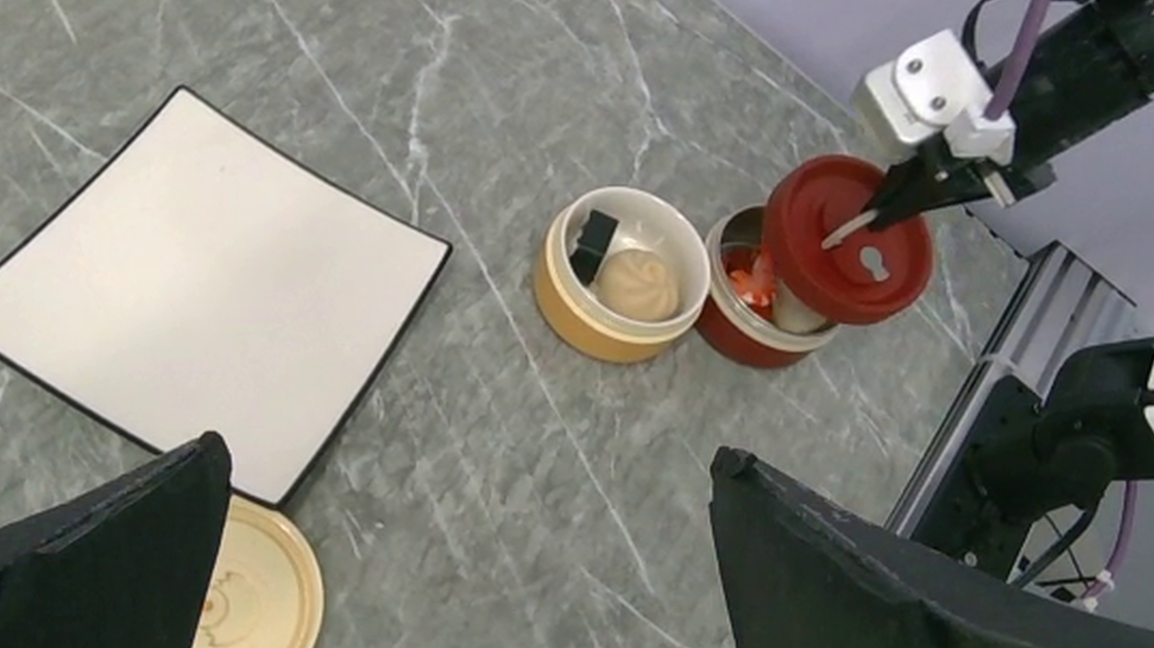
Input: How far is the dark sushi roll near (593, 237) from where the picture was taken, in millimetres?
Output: 558 mm
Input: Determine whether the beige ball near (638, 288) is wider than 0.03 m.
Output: yes
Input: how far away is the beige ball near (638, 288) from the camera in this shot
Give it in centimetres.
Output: 56.2 cm
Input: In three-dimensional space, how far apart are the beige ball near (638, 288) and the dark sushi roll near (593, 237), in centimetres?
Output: 4.6 cm
